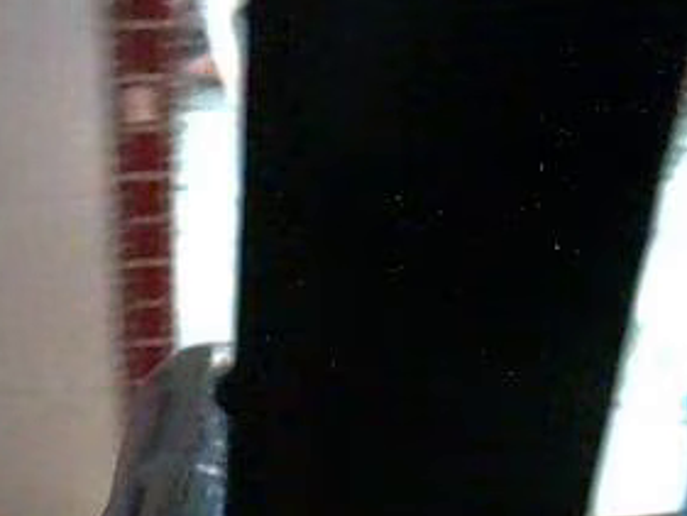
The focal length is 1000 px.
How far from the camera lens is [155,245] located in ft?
3.323

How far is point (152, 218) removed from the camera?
1.001m

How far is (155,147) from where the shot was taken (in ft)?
3.189

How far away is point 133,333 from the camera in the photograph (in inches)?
41.41

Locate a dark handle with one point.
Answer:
[473,292]

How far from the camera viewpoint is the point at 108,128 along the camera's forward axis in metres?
0.956
